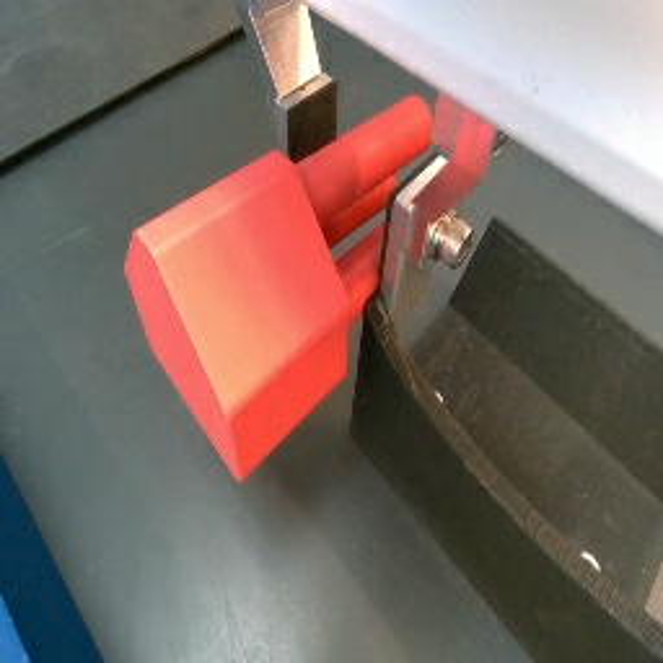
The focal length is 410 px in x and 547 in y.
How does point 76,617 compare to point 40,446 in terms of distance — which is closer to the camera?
point 76,617

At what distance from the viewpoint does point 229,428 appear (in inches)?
3.93

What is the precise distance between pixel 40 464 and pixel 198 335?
0.14m

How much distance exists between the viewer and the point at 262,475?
0.18 meters

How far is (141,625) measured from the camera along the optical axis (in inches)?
6.12

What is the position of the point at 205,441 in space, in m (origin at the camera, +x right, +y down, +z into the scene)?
(-0.055, 0.037, 0.188)

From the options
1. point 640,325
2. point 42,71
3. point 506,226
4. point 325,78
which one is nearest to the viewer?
point 325,78

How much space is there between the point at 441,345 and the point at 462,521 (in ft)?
0.25

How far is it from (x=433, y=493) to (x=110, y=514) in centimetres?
13.6

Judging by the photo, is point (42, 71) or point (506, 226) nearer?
point (506, 226)

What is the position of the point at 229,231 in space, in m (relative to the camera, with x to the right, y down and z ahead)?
(-0.024, -0.020, 0.103)

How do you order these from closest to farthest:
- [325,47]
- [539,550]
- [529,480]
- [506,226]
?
[539,550] < [529,480] < [506,226] < [325,47]

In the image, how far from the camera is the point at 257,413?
0.10 metres

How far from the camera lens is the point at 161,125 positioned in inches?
11.34

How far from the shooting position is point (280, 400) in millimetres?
111

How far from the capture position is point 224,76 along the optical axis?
315 mm

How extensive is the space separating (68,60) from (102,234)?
107mm

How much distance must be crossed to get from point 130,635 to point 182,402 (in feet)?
0.25

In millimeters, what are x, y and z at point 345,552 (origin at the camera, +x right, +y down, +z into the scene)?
(9, 68, 168)

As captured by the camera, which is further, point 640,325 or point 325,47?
point 325,47

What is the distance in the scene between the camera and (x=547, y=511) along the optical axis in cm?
16.9

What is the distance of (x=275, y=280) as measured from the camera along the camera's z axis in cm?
10.7

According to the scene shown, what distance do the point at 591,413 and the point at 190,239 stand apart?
0.18 m
